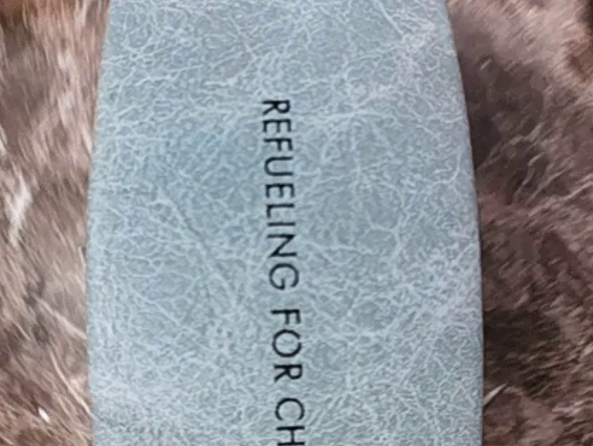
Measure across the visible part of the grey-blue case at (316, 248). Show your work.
True size ≈ 6.4 cm
Opposite edges: (88, 248), (478, 248)
Apparent size = 478 - 88 = 390 px
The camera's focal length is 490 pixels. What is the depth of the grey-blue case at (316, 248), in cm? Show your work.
Distance = focal length × true size / apparent size = 490 × 6.4 / 390 = 8.0 cm
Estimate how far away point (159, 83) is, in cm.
7.9
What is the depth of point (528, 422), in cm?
13.9
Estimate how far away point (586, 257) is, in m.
0.146
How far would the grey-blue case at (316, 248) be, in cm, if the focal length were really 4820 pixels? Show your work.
Distance = focal length × true size / apparent size = 4820 × 6.4 / 390 = 79.1 cm
